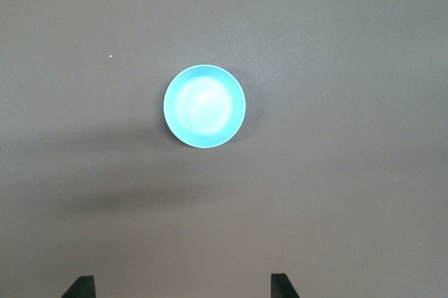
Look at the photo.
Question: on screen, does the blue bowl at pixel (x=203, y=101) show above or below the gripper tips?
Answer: Above.

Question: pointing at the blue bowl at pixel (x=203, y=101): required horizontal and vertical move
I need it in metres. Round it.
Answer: 0.02 m right and 0.13 m up.

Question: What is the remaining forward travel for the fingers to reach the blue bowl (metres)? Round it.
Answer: 0.33 m.

